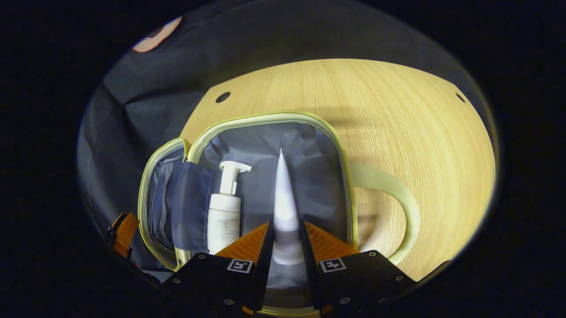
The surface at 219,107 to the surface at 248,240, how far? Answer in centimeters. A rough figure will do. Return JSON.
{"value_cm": 37}
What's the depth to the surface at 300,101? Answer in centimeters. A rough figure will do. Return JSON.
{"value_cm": 26}
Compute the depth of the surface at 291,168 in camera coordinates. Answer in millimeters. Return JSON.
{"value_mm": 195}
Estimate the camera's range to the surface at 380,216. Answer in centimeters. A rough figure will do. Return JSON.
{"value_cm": 15}
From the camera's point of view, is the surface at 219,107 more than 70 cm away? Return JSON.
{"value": false}
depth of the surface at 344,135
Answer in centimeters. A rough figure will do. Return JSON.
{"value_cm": 21}
